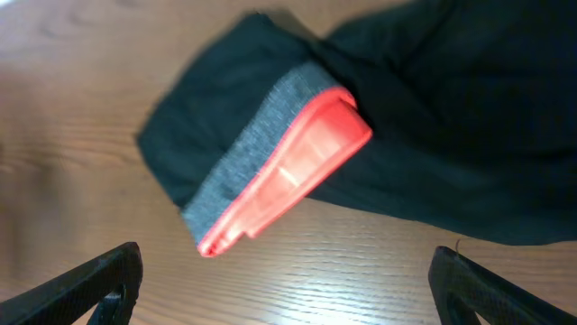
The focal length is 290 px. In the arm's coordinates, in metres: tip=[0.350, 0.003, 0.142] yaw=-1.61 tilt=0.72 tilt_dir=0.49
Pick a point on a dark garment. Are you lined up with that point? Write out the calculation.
Dark garment: pixel (455, 68)
Where the gripper would land if lowered vertically: (364, 236)
Gap right in the picture ≈ 0.074 m
Gap up in the picture ≈ 0.128 m
Picture right, in the arm's axes = (cos(yaw), sin(yaw)) = (cos(-1.61), sin(-1.61)) = (-0.039, -0.999)
Picture up, in the arm's axes = (-sin(yaw), cos(yaw)) = (0.999, -0.039)
Move = gap right × picture right + gap up × picture up = 0.074 × (-0.039, -0.999) + 0.128 × (0.999, -0.039) = (0.125, -0.079) m
New position = tip + move = (0.350, 0.003) + (0.125, -0.079) = (0.475, -0.076) m
Length of the move = √(0.125² + (-0.079)²) = 0.148 m
Lined up (within 0.02 m)? 0.148 ≥ 0.02, so no
